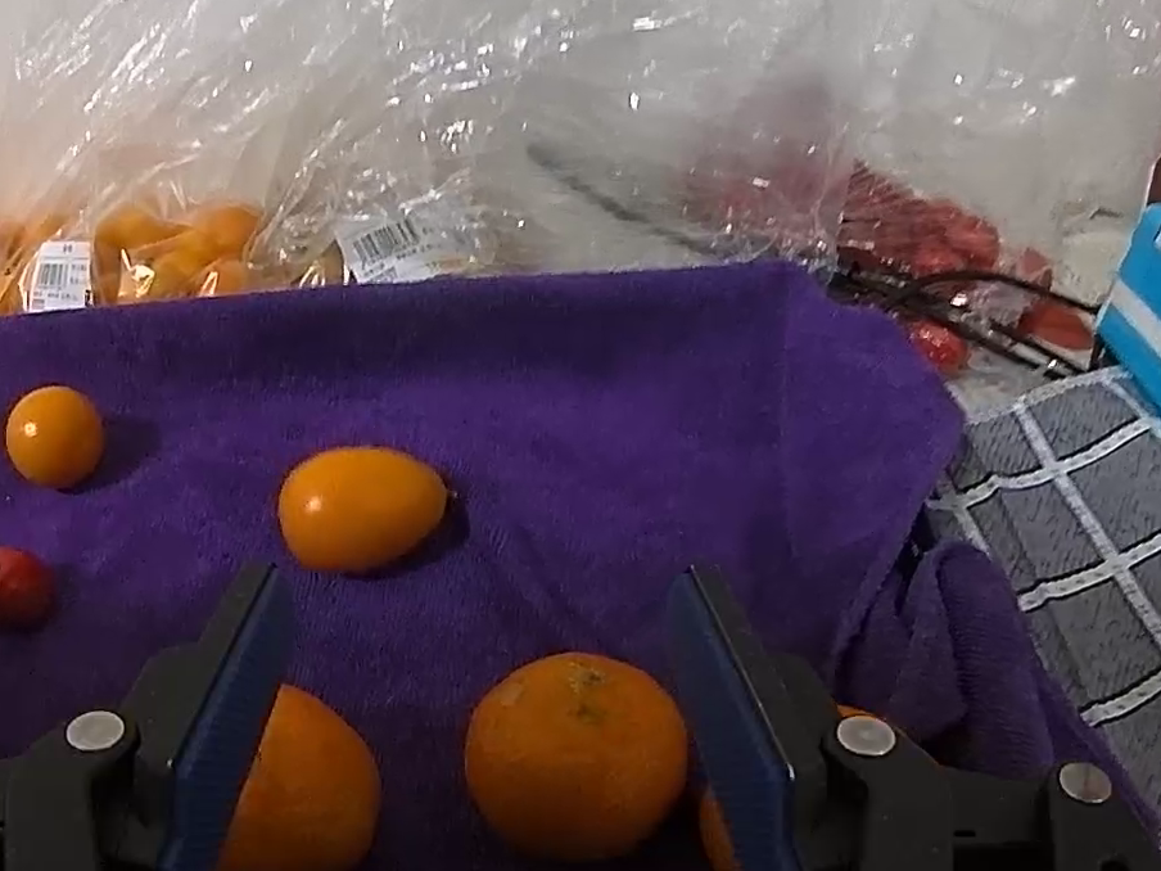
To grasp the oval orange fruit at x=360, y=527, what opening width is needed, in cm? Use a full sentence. Side to side, the width of the oval orange fruit at x=360, y=527 is about 4.3 centimeters.
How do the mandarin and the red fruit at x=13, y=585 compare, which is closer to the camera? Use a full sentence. Comparing how far the mandarin and the red fruit at x=13, y=585 are from the camera, the nearer is the mandarin.
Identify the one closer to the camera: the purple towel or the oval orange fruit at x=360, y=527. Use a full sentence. When the purple towel and the oval orange fruit at x=360, y=527 are compared by distance to the camera, the closer is the oval orange fruit.
